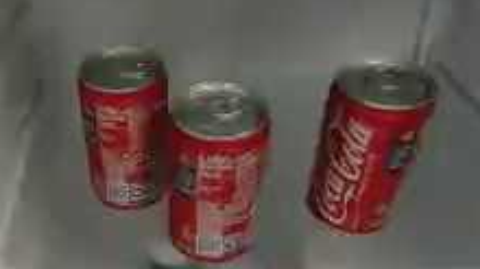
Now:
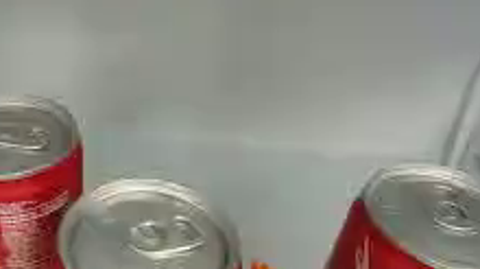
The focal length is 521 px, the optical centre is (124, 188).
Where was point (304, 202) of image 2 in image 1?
[309, 107]
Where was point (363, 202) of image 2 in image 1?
[336, 81]
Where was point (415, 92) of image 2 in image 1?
[386, 17]
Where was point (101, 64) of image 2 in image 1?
[150, 24]
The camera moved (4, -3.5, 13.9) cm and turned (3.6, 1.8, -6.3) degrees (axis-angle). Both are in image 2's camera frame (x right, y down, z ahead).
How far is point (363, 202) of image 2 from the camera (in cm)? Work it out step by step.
Match in image 1: (336, 81)
Lens distortion: small
With the camera's turn undone = (336, 81) rotated by (-3.6, -1.8, 6.3) degrees = (324, 138)
Disparity in y = 138 - 202 = -64 px
Pixels from centre = 138 - 188 = -50 px
Depth = (focal length · move down - pixels from centre · move ahead) / disparity = (521 · (-3.5) - (-50) · 13.9) / (-64) = (-1823.5 - (-695)) / (-64) = -1128.5 / (-64) = 17.6 cm
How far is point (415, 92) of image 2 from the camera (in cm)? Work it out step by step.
Match in image 1: (386, 17)
Lens distortion: small
With the camera's turn undone = (386, 17) rotated by (-3.6, -1.8, 6.3) degrees = (376, 83)
Disparity in x = 376 - 415 = -39 px
Pixels from centre = 376 - 124 = 252 px
Depth = (focal length · move right - pixels from centre · move ahead) / disparity = (521 · 4 - 252 · 13.9) / (-39) = (2084 - 3502.8) / (-39) = -1418.8 / (-39) = 36.4 cm
